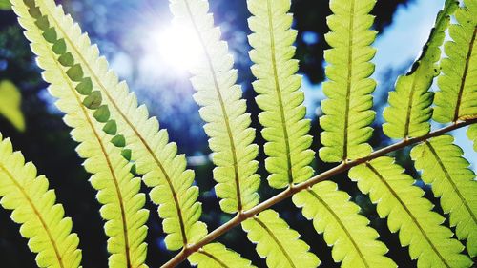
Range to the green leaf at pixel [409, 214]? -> 207 mm, roughly.
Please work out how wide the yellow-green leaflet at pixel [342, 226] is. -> Probably around 13 mm.
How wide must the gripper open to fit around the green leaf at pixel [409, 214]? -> Roughly 14 mm.
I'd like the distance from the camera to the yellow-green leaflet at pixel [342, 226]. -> Roughly 209 mm from the viewpoint.
